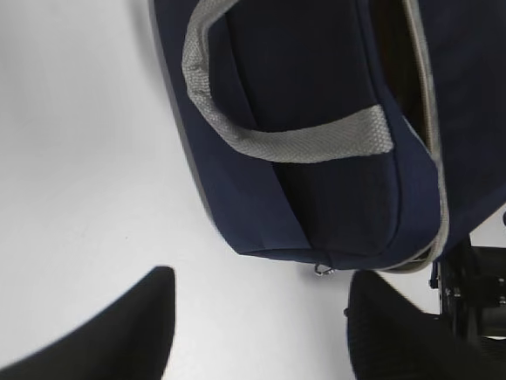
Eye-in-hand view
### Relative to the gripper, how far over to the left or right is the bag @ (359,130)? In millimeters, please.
right by 35 mm

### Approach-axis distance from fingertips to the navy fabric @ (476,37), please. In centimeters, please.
13 cm

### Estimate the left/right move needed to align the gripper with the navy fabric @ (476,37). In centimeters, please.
right by 10 cm

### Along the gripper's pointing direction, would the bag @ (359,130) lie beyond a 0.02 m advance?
yes

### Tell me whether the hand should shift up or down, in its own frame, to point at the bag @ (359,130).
up

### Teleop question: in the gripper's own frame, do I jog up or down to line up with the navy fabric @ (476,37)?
up

